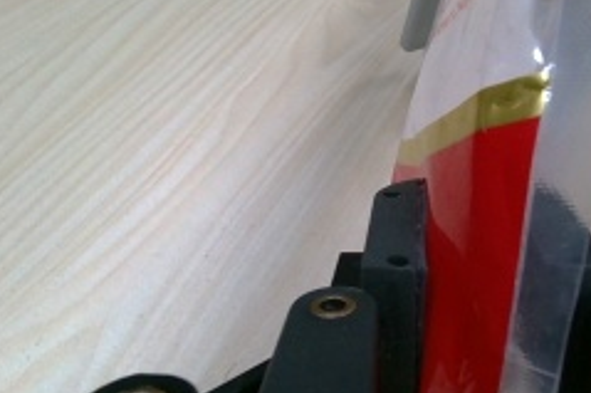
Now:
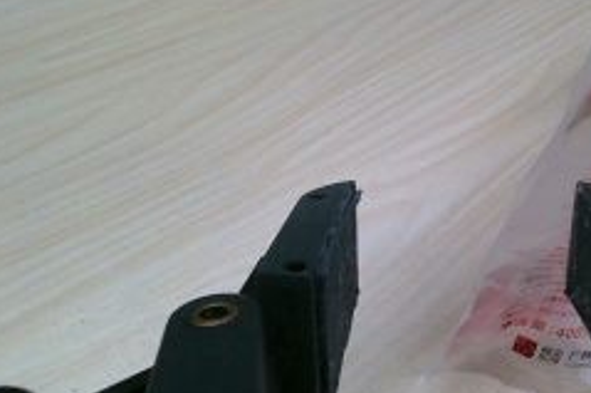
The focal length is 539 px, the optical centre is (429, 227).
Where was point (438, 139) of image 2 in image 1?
[112, 238]
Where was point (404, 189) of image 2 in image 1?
[77, 317]
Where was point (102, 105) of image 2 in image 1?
out of view
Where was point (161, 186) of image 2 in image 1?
out of view
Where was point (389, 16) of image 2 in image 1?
[26, 90]
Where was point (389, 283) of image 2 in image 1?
out of view
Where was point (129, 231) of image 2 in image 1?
out of view
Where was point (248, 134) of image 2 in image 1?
out of view
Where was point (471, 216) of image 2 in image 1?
[165, 322]
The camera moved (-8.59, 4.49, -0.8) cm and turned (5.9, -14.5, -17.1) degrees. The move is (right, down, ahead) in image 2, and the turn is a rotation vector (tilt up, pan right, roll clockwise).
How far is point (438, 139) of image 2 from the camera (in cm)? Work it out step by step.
In image 1: (112, 238)
Lens distortion: small
Without the rotation = (112, 238) rotated by (-5.9, 14.5, 17.1) degrees = (275, 224)
Shift in x = 275 - 438 = -163 px
Pixels from centre = 275 - 429 = -154 px
Depth = (focal length * move right - pixels from centre * move ahead) / shift = (539 * (-8.59) - (-154) * (-0.8)) / (-163) = (-4630.01 - 123.2) / (-163) = -4753.21 / (-163) = 29.2 cm
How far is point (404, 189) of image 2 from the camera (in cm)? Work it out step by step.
In image 1: (77, 317)
Lens distortion: small
Without the rotation = (77, 317) rotated by (-5.9, 14.5, 17.1) degrees = (226, 282)
Shift in x = 226 - 404 = -178 px
Pixels from centre = 226 - 429 = -203 px
Depth = (focal length * move right - pixels from centre * move ahead) / shift = (539 * (-8.59) - (-203) * (-0.8)) / (-178) = (-4630.01 - 162.4) / (-178) = -4792.41 / (-178) = 26.9 cm
